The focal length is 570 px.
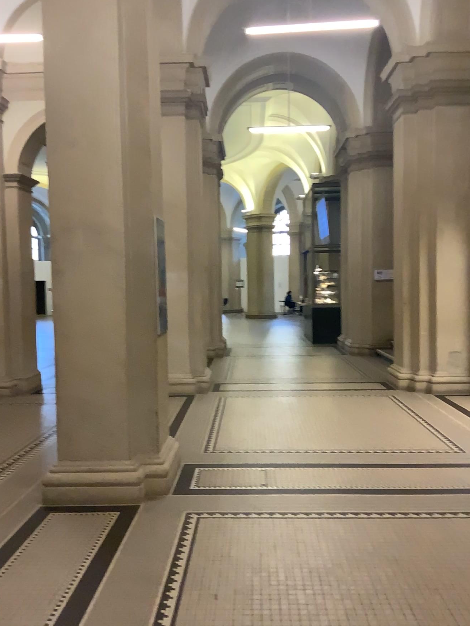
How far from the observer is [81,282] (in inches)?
162

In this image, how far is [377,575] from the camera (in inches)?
118

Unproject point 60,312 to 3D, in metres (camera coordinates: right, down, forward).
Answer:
(-1.26, -0.01, 4.14)

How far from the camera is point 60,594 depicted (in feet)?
9.28

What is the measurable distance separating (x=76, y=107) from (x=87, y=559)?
117 inches

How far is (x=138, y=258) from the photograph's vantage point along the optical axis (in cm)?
427

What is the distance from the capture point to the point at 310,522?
3711mm

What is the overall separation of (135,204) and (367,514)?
8.94 feet

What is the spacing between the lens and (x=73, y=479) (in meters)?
4.07

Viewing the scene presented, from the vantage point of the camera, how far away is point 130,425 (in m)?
4.21

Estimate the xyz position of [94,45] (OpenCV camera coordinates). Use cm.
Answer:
(-100, -190, 407)

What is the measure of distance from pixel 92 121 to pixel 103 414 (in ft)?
6.95

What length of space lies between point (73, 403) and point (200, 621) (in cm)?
198

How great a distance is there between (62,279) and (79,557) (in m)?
1.88

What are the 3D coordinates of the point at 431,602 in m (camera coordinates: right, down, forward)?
(0.94, 1.39, 2.75)

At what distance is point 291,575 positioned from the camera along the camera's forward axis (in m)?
3.02

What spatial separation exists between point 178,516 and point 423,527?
1.57 m

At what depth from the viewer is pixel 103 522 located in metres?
3.76
